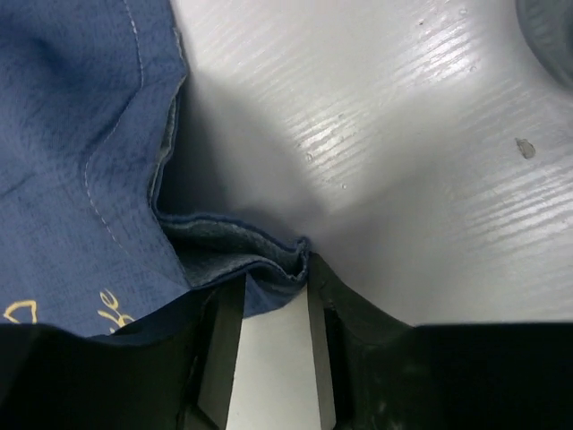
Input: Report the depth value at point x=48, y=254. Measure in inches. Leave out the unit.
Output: 7.1
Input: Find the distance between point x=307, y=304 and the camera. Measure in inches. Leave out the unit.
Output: 6.0
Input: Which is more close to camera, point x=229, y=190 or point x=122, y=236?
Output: point x=122, y=236
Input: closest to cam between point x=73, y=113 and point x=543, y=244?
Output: point x=543, y=244
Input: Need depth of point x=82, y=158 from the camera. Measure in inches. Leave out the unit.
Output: 5.5
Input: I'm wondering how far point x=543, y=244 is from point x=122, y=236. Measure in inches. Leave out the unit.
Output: 5.7
